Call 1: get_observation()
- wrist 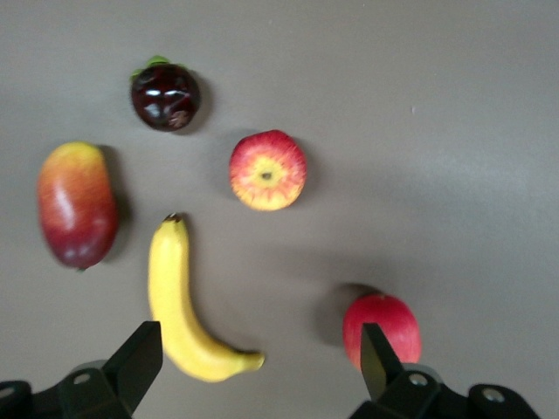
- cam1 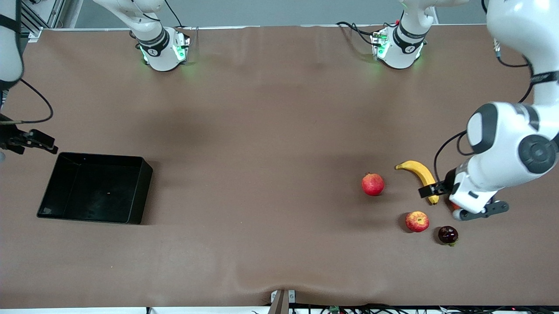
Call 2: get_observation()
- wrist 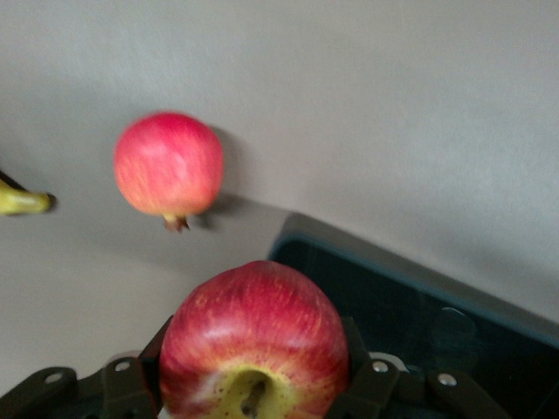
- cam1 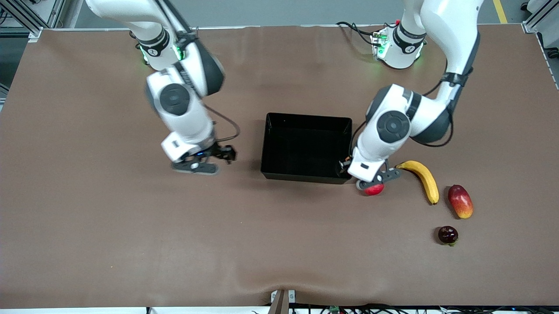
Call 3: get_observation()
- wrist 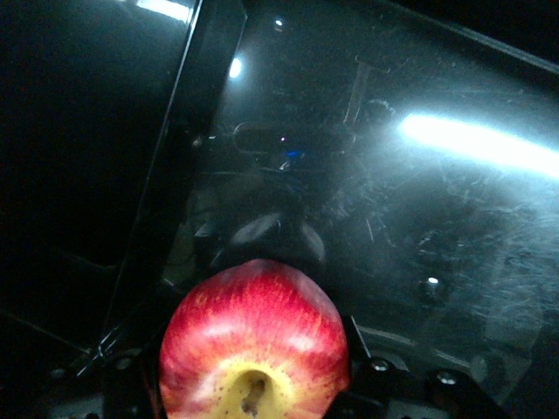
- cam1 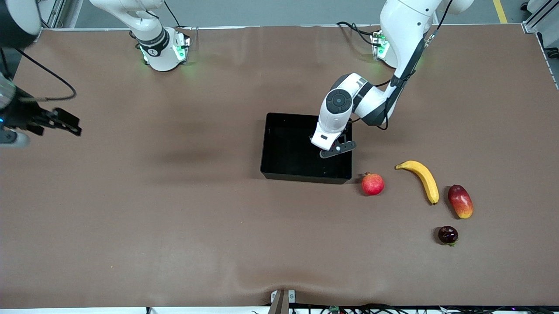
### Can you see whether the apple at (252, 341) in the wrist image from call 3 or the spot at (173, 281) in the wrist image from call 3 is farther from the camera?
the spot at (173, 281) in the wrist image from call 3

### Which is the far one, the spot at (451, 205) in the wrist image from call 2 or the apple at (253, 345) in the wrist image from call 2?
the spot at (451, 205) in the wrist image from call 2

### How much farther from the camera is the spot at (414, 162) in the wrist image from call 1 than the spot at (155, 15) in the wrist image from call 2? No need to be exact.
79 mm

